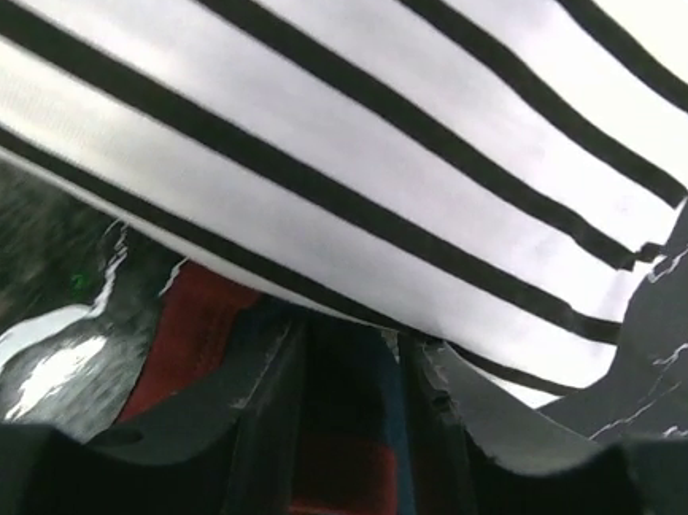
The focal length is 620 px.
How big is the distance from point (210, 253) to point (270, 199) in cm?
1.5

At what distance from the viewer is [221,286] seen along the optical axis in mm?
139

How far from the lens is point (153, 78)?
3.72 inches

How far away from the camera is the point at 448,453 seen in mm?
65

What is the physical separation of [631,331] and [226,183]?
0.143 metres

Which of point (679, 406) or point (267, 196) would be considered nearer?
point (267, 196)

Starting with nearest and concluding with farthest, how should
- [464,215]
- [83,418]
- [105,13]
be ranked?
[105,13], [464,215], [83,418]

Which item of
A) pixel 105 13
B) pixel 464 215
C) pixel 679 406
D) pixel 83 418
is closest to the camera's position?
pixel 105 13

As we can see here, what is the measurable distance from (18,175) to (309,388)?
0.248 ft

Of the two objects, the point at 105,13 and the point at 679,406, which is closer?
the point at 105,13

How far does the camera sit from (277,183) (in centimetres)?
10.5

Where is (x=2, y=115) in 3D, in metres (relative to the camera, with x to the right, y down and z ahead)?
(-0.051, -0.021, 0.092)

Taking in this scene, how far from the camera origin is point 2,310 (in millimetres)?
135

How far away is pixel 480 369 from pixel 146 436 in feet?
0.251

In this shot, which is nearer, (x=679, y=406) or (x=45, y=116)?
(x=45, y=116)

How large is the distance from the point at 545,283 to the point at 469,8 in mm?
56

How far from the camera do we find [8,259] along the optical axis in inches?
5.16

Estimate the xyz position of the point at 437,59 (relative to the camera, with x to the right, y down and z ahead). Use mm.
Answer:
(17, -35, 109)

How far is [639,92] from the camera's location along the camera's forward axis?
0.126m

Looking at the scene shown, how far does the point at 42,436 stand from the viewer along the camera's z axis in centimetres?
3.5

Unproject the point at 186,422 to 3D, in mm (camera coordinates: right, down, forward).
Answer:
(-20, 21, 79)

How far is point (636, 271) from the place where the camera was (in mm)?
143
